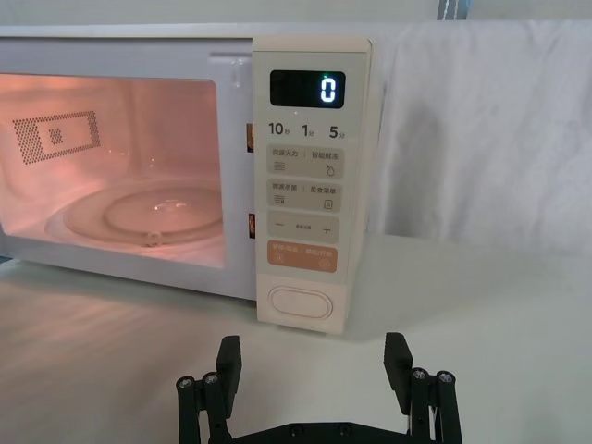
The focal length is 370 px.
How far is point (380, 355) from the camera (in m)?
0.324
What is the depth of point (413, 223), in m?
0.625
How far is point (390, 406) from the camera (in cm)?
27.6
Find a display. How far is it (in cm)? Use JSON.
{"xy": [307, 89], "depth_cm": 24.9}
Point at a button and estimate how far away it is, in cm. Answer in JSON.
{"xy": [300, 303], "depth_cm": 32.0}
